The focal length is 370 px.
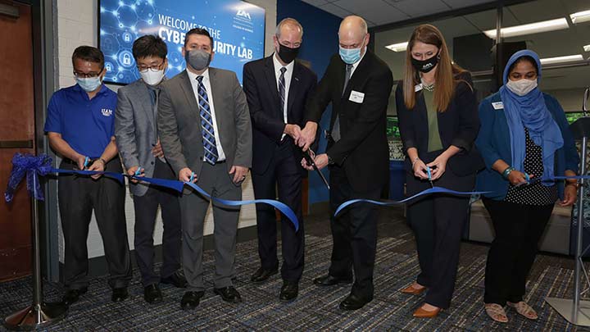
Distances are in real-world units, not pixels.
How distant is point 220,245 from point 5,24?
221cm

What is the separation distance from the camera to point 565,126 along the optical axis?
2115 mm

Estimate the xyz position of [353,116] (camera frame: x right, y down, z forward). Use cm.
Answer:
(35, -30, 222)

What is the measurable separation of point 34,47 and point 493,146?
3250 millimetres

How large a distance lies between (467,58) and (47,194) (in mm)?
6139

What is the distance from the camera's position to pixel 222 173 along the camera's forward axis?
2.26 m

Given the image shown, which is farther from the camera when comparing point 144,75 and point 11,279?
point 11,279

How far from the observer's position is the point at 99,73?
7.64ft

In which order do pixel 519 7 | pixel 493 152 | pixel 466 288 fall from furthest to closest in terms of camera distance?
pixel 519 7
pixel 466 288
pixel 493 152

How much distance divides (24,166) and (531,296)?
3.34 m

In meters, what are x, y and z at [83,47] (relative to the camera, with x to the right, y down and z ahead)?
(-1.30, -0.73, 2.26)

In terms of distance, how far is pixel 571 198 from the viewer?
2.10m

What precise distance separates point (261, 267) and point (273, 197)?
618 millimetres

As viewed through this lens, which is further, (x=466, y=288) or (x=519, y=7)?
(x=519, y=7)

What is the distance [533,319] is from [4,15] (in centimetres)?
402

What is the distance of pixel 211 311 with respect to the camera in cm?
225

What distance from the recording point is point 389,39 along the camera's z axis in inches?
273

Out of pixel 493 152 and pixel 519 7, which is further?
pixel 519 7

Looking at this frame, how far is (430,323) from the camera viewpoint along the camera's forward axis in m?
2.15

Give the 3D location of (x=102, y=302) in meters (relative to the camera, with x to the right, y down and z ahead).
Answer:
(-1.24, 0.88, 2.38)

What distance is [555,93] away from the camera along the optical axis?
6145 millimetres

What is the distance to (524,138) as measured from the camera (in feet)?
6.70

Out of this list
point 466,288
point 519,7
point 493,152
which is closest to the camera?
point 493,152
